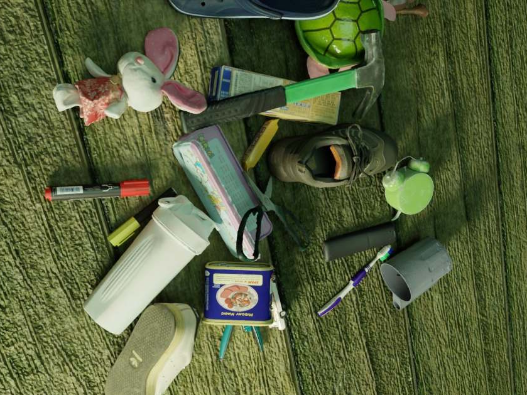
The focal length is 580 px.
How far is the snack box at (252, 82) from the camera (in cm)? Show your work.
Edges: (209, 83), (339, 111)
Actual size parallel to the image plane ≈ 20.8 cm
Size in pixels = √((339 − 209)² + (111 − 83)²) = 133 px
Distance from the camera = focal length × actual size / size in pixels = 580 × 20.8 / 133 = 90.7 cm
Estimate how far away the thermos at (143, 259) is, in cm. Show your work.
Edges: (195, 206), (105, 330)
Actual size parallel to the image plane ≈ 22.9 cm
Size in pixels = √((195 − 105)² + (330 − 206)²) = 153 px
Distance from the camera = focal length × actual size / size in pixels = 580 × 22.9 / 153 = 86.8 cm
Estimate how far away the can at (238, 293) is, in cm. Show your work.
Edges: (204, 293), (271, 293)
Actual size parallel to the image plane ≈ 10.8 cm
Size in pixels = 271 − 204 = 67 px
Distance from the camera = focal length × actual size / size in pixels = 580 × 10.8 / 67 = 93.5 cm
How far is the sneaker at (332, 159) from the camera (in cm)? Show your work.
Edges: (270, 172), (395, 142)
Actual size parallel to the image plane ≈ 20.7 cm
Size in pixels = √((395 − 270)² + (172 − 142)²) = 129 px
Distance from the camera = focal length × actual size / size in pixels = 580 × 20.7 / 129 = 93.1 cm
